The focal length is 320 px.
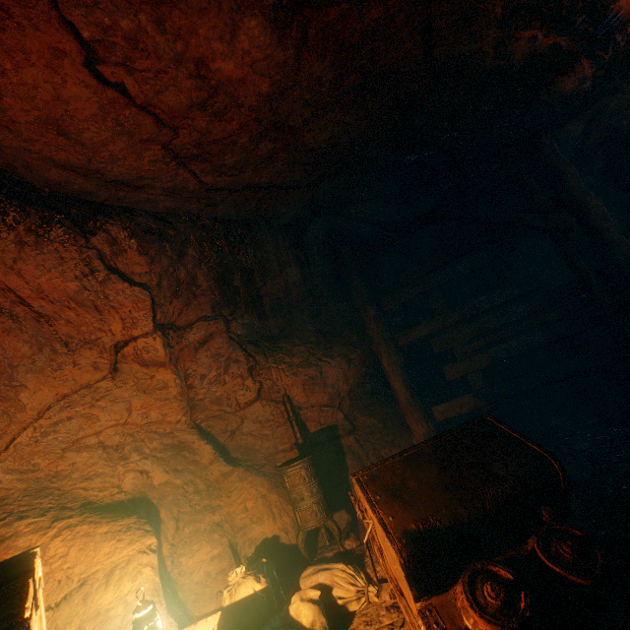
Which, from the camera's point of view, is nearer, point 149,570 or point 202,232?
point 149,570

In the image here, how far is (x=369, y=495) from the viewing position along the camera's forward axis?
2.62 meters

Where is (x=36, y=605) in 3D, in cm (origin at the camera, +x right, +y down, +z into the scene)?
(-105, 110, 119)

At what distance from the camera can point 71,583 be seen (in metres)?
2.87

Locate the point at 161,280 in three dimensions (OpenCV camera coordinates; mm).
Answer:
(-2261, -516, 4652)

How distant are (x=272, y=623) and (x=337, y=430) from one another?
3.51 metres

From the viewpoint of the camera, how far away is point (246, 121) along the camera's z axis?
3.56 meters

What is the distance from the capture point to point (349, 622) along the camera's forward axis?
2.93 metres

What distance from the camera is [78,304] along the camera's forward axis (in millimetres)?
4047

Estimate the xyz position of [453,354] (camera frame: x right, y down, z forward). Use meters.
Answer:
(2.89, 0.83, 6.59)

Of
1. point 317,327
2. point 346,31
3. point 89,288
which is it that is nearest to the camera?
point 346,31

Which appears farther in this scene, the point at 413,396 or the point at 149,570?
the point at 413,396

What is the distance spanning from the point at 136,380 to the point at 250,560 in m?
2.87

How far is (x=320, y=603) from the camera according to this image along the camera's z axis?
2807 millimetres

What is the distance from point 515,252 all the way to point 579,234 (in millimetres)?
1074

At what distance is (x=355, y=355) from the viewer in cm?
611

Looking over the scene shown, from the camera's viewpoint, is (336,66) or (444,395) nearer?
(336,66)

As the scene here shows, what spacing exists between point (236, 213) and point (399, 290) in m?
3.09

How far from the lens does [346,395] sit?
6023 millimetres

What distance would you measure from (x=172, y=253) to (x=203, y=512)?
12.5 feet

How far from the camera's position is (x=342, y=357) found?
6090 mm

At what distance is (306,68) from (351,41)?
0.48 metres

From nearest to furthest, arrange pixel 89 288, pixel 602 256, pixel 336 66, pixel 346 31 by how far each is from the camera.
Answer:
pixel 346 31
pixel 336 66
pixel 89 288
pixel 602 256
